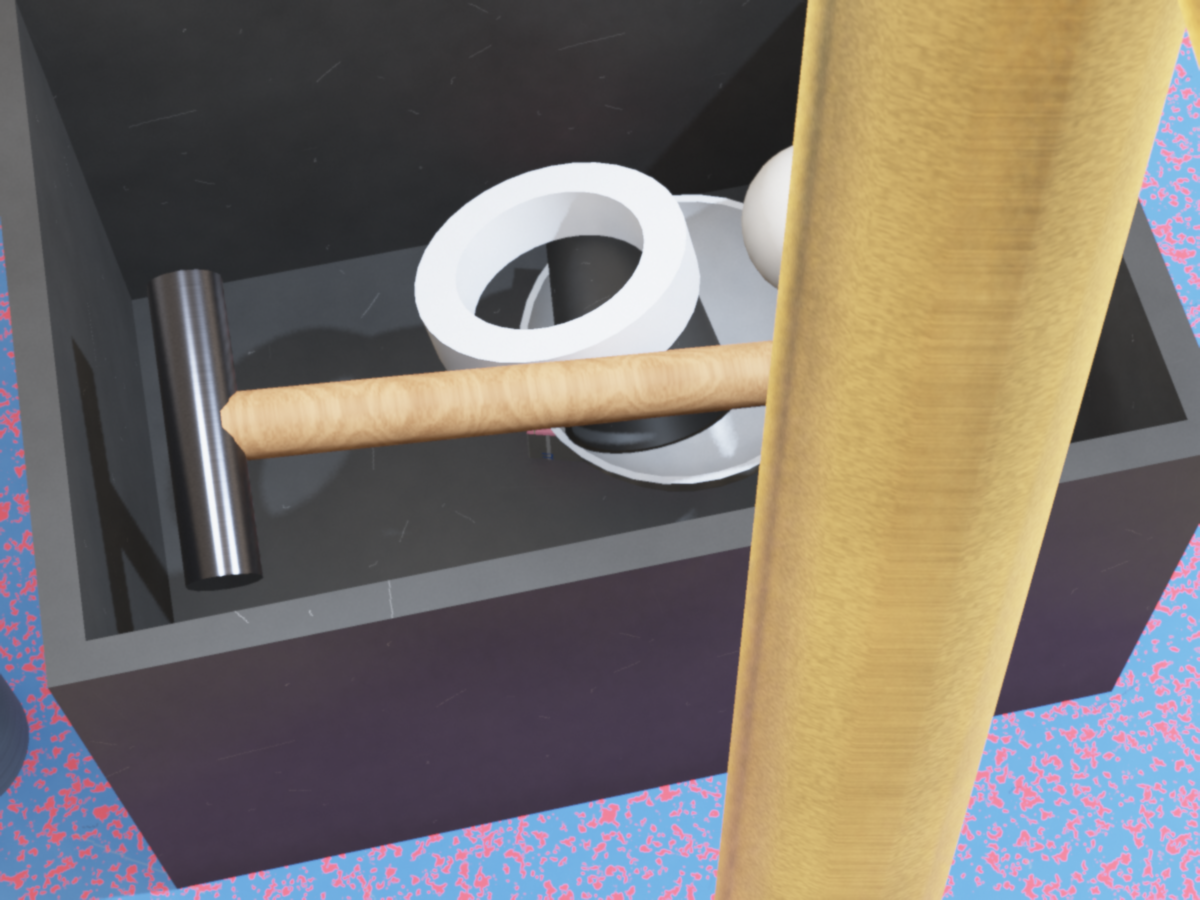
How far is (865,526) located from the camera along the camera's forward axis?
41.9 cm

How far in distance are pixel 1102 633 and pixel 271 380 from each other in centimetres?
39.1

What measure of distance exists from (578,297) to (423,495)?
0.143 meters

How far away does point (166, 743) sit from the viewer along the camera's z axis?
2.446ft

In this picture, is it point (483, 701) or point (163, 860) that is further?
point (163, 860)

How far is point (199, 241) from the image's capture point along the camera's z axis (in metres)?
0.983

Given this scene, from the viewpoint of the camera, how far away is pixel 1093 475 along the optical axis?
2.351 feet

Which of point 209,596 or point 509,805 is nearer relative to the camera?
point 509,805

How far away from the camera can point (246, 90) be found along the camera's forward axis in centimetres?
89.7

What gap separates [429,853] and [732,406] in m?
0.232

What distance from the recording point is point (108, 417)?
0.852 metres

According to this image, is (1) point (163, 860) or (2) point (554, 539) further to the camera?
(2) point (554, 539)

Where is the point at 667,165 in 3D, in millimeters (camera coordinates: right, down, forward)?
(32, -134, 1009)

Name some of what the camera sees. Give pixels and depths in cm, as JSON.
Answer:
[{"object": "hammer", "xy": [381, 412], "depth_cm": 76.1}]

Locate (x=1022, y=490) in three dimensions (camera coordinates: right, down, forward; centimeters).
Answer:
(8.1, 0.8, 41.4)

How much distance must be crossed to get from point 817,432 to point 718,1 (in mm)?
537

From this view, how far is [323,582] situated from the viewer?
941mm

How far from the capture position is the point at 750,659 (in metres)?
0.492
